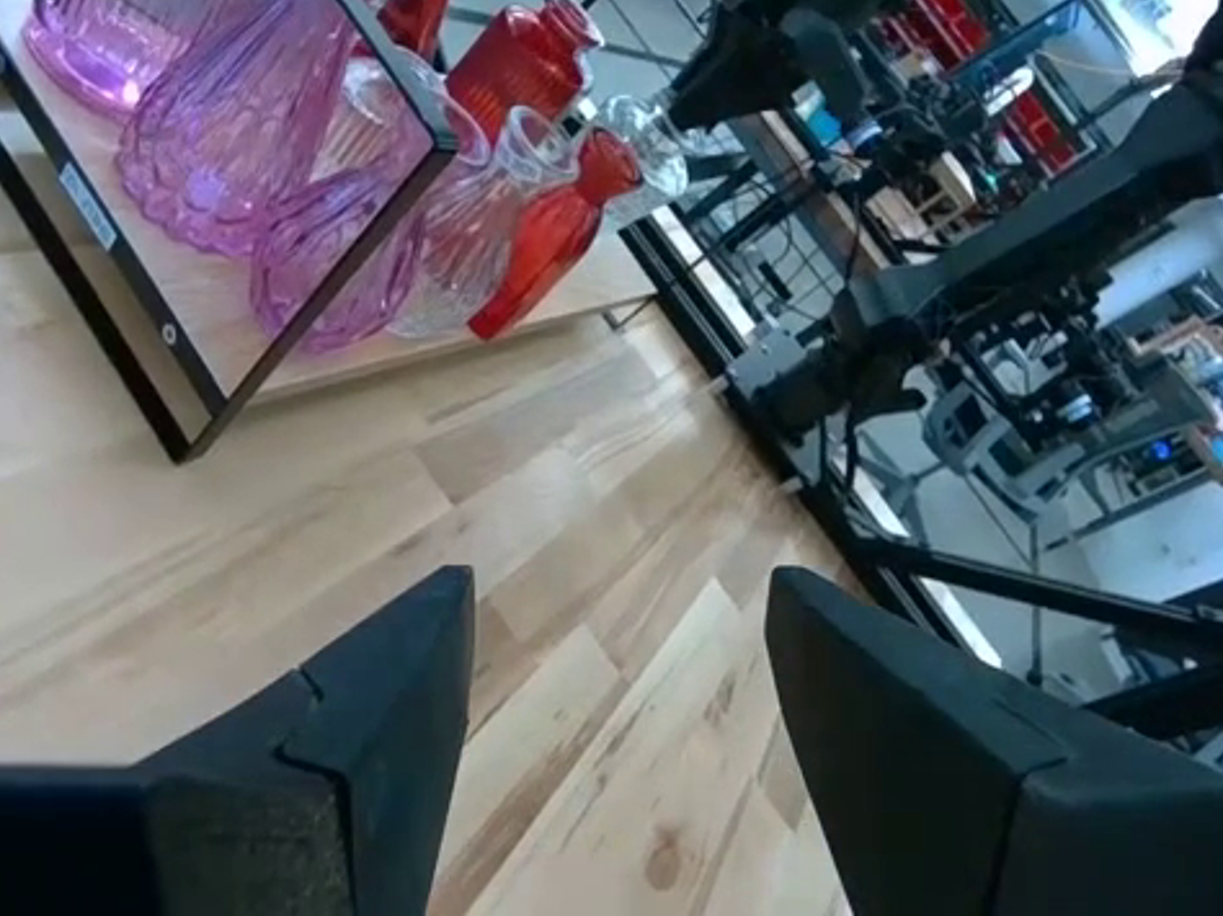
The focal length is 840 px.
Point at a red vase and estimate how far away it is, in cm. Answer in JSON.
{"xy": [561, 220], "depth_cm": 40.2}
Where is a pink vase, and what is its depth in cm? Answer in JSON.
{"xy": [303, 246], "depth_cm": 30.1}
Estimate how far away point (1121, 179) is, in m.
0.569
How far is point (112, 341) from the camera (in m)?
0.335
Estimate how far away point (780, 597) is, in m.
0.102
